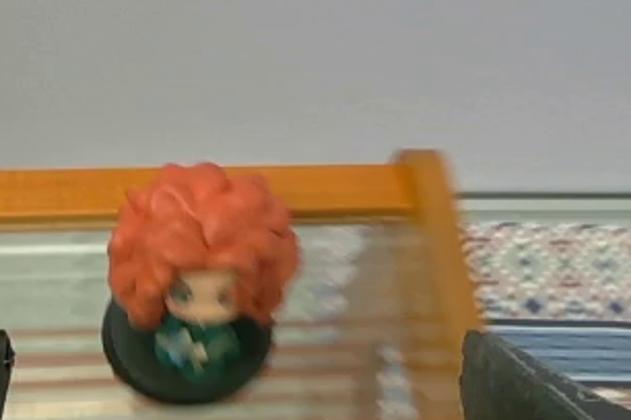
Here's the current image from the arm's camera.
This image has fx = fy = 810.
The red-haired figurine is at a depth of 17.8 centimeters.
For the red-haired figurine, the width is 4.2 centimeters.
